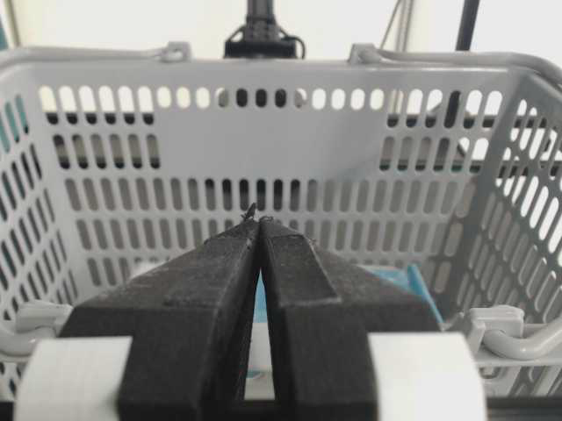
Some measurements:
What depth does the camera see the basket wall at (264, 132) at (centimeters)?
Close to 52.0 cm.
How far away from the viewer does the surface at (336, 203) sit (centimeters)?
It's roughly 55.9 cm from the lens.
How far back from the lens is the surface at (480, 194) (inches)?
Looks like 21.1 in.
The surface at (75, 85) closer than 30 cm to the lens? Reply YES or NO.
NO
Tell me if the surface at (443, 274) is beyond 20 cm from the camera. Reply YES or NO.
YES
